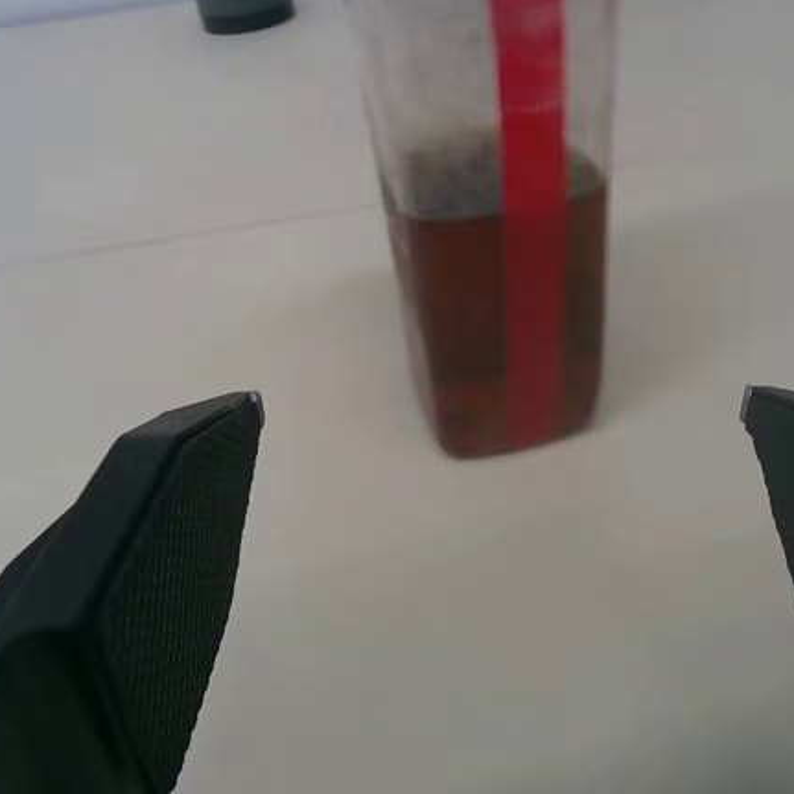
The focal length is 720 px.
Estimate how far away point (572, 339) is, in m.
0.170
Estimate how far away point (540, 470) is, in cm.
17.4
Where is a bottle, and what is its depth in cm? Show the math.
Pixel: (492, 185)
Endpoints: (380, 184), (607, 184)
Apparent size = 607 - 380 = 227 px
Actual size ≈ 4.9 cm
Depth = focal length × actual size / apparent size = 720 × 4.9 / 227 = 15.5 cm
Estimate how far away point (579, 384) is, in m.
0.177
